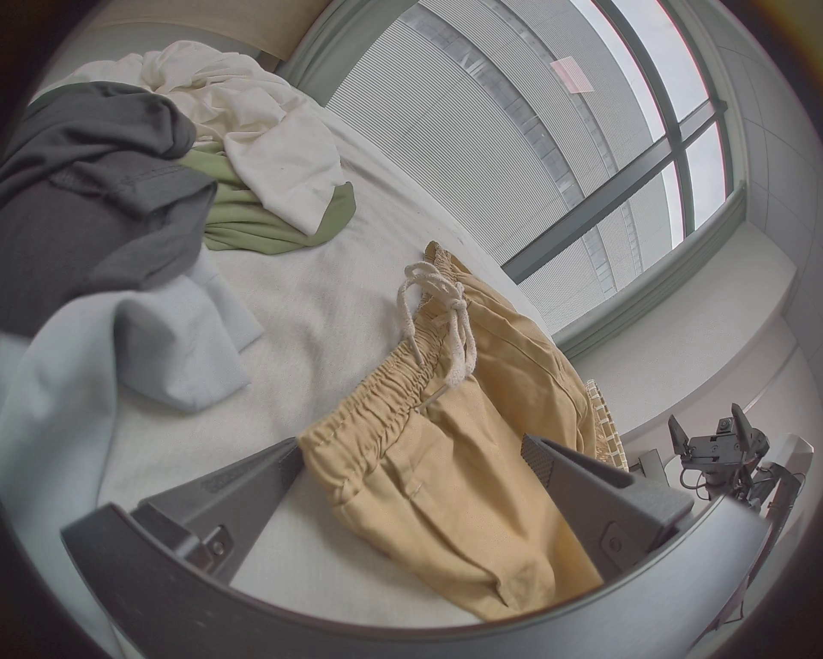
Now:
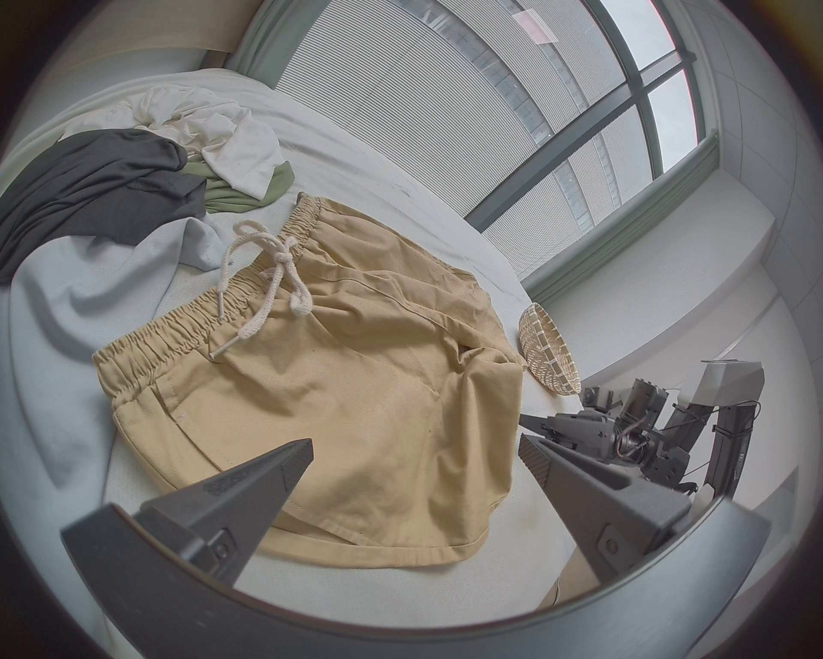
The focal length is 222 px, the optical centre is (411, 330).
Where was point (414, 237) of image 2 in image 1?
hidden
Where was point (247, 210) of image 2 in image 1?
[285, 251]
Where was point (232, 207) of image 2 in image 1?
[258, 243]
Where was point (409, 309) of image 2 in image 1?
hidden
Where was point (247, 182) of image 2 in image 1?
[291, 202]
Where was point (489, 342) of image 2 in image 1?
hidden
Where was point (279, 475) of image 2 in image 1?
on the gripper
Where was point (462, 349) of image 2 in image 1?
hidden
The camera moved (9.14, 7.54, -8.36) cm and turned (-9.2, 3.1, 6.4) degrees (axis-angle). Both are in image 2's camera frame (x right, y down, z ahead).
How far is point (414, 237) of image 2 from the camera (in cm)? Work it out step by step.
Match in image 1: hidden, so can't triangulate
Depth ≈ 45.1 cm
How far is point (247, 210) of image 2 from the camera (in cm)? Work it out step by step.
Match in image 1: (285, 251)
Lens distortion: too large to triangulate
Depth ≈ 19.8 cm
